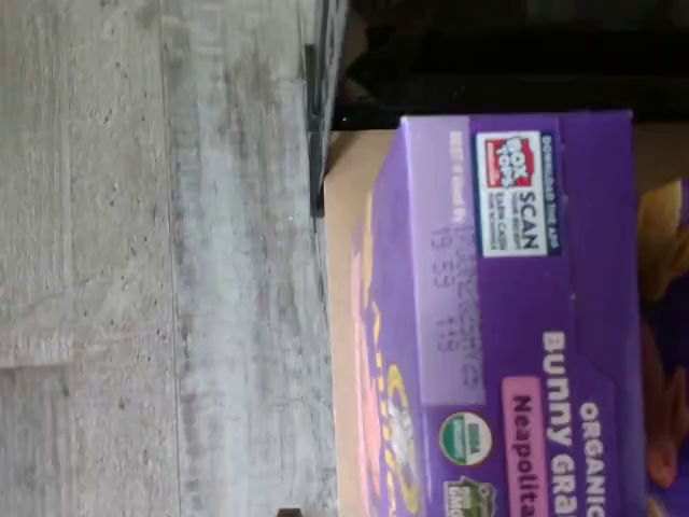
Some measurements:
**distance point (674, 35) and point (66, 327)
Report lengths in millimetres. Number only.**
347

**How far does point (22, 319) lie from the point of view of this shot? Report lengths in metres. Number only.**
0.376

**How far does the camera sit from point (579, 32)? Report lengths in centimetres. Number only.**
27.7

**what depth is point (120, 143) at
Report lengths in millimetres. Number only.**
392

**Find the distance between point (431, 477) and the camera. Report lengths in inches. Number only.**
4.9

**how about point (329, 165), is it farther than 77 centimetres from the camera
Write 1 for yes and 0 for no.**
0

